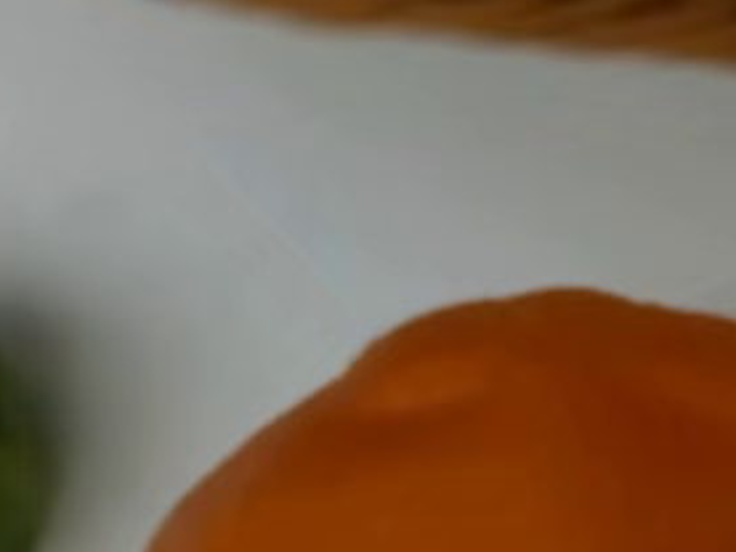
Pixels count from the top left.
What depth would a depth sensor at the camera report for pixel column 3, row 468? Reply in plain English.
Close to 27.9 centimetres.
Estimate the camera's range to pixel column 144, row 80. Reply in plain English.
Approximately 29.7 centimetres.
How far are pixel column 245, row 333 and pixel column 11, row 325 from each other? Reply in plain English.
About 4.4 centimetres.
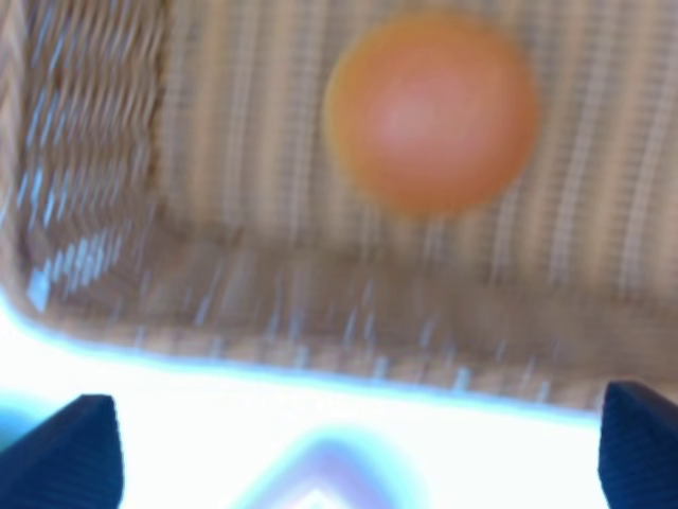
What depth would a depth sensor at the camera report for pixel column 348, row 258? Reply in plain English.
Close to 23.6 centimetres.
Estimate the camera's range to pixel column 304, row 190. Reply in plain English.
Approximately 23.5 centimetres.
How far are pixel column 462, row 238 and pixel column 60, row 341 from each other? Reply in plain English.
About 14.0 centimetres.
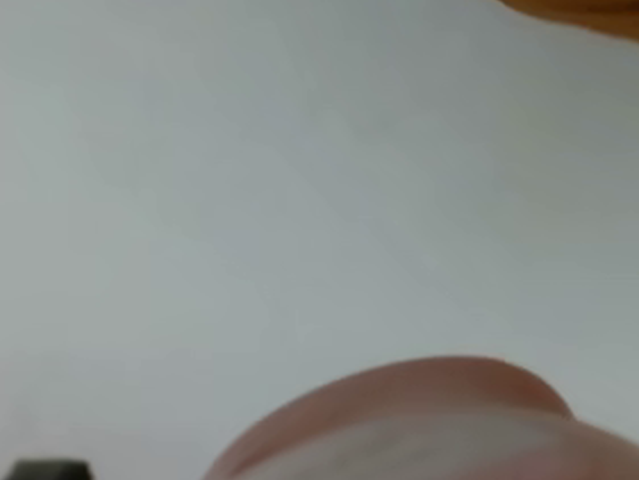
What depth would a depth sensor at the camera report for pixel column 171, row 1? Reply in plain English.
Close to 28.0 centimetres.
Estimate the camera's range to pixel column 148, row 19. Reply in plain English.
Approximately 28.2 centimetres.
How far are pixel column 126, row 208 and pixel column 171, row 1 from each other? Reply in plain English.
About 4.7 centimetres.
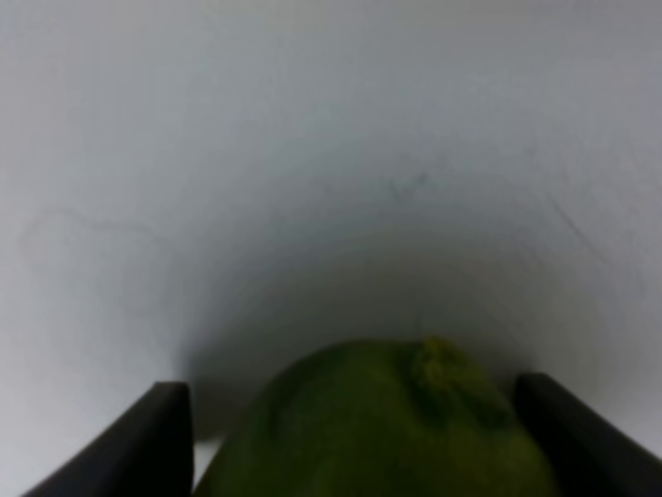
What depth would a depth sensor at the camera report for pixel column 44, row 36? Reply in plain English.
Close to 11.9 centimetres.
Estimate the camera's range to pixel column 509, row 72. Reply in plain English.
Approximately 11.7 centimetres.
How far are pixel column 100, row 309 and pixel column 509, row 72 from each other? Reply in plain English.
About 9.4 centimetres.
